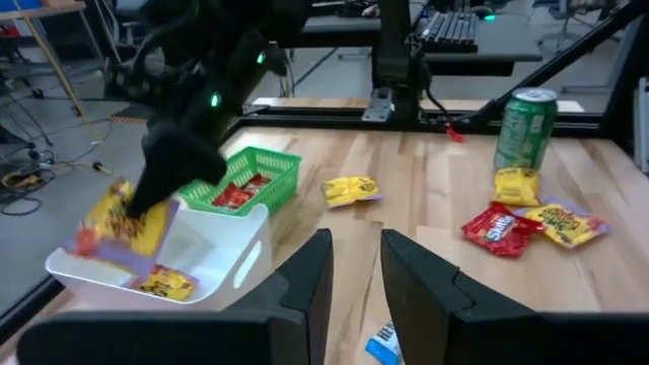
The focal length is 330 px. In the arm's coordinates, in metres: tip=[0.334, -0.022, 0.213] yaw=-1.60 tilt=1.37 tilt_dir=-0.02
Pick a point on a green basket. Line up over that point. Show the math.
Green basket: at (266, 168)
Spot straight below the gripper: below the picture
Error right in the picture ≈ -0.121 m
Error up in the picture ≈ 0.393 m
Picture right, in the arm's axes = (cos(yaw), sin(yaw)) = (cos(-1.60), sin(-1.60)) = (-0.029, -1.000)
Picture up, in the arm's axes = (-sin(yaw), cos(yaw)) = (1.000, -0.029)
Move = error right * picture right + error up * picture up = -0.121 * (-0.029, -1.000) + 0.393 * (1.000, -0.029) = (0.397, 0.110) m
New position = tip + move = (0.334, -0.022) + (0.397, 0.110) = (0.731, 0.088) m
Distance to move = sqrt(0.397^2 + 0.110^2) = 0.412 m
Lined up to begin with (within 0.02 m)? 0.412 >= 0.02, so no
